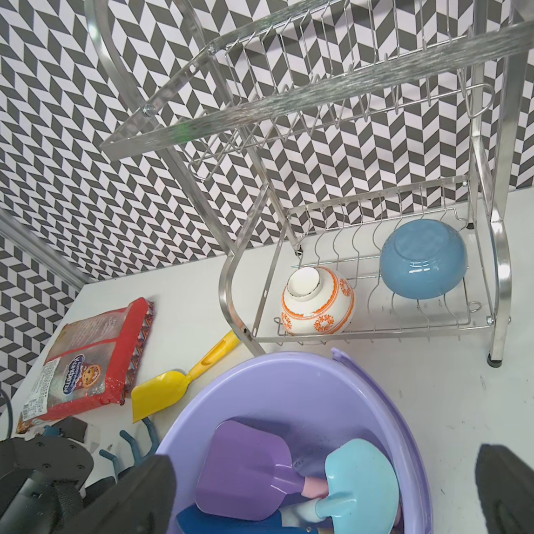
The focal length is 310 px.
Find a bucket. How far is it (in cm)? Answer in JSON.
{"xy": [294, 379], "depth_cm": 29.0}
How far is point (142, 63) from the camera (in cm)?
44.7
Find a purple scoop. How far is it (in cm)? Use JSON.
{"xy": [245, 469], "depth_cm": 29.2}
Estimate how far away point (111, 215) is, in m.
0.656
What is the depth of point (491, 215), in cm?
30.4
